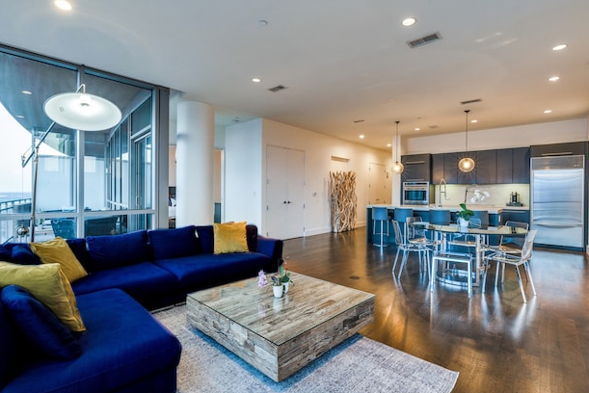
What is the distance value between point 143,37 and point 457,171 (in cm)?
782

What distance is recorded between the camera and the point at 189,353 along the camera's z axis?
7.42 ft

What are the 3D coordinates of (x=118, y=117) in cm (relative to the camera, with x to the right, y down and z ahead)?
(-149, -66, 245)

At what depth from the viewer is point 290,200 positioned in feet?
25.2

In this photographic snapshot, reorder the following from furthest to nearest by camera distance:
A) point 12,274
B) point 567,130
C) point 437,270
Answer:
point 567,130, point 437,270, point 12,274

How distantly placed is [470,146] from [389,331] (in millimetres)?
7438

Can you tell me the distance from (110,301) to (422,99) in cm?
555

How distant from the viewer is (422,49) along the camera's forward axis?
137 inches

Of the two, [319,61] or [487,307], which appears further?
[319,61]

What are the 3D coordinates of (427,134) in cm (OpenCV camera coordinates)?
(400, -187, 869)

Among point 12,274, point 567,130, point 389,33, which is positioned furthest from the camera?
point 567,130

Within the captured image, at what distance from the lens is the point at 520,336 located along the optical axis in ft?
8.33

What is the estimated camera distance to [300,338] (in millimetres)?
1926

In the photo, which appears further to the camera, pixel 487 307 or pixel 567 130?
pixel 567 130

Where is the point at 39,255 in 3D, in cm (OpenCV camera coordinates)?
(-229, 53, 260)

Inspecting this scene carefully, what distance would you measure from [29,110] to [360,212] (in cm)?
868

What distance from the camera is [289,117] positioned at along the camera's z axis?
680cm

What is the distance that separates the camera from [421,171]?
836 centimetres

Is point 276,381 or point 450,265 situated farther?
point 450,265

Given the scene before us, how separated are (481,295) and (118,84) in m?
6.00

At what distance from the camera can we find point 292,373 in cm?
190

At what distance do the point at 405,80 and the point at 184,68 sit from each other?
3290 millimetres

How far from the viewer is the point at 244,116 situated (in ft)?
22.0
